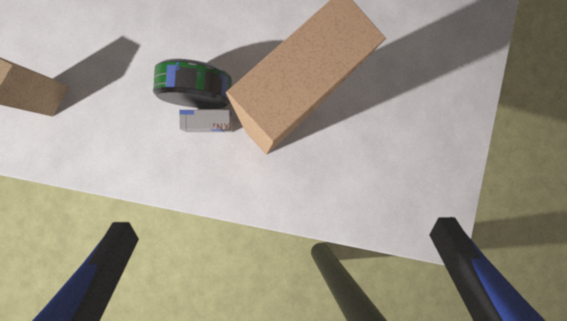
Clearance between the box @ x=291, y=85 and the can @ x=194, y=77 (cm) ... 4
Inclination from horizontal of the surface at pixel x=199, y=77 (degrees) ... 21
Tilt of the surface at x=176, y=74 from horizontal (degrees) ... 10
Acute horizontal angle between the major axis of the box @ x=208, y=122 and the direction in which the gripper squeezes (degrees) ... 0
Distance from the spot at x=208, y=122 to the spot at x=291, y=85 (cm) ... 19
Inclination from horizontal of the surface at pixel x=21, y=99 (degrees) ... 90
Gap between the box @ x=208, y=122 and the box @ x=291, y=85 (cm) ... 2
